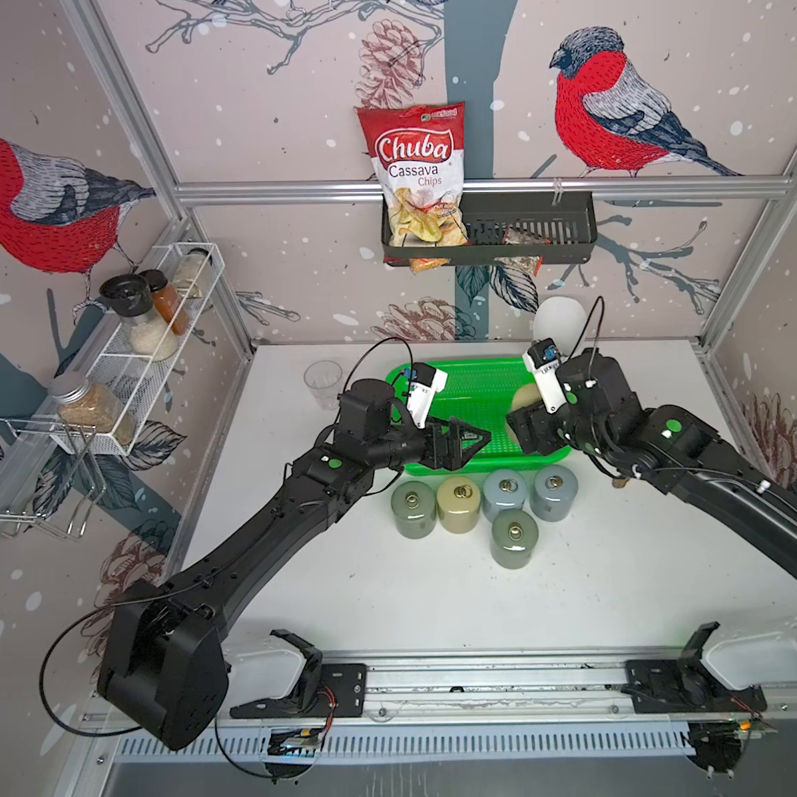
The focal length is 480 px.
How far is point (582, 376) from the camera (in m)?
0.526
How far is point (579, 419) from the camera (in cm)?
55.4
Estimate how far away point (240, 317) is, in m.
1.201
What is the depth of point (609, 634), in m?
0.811
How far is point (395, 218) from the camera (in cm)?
89.1
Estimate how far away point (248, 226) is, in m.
1.017
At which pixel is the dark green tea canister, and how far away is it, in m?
(413, 503), 0.847 m
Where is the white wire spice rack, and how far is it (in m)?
(188, 273), 0.854 m
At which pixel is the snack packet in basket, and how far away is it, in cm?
(512, 236), 92.5 cm
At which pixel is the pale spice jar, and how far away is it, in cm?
(190, 276), 85.1 cm
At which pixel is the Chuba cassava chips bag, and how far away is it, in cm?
(427, 208), 88.0 cm
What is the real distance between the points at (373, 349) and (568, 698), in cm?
61.0
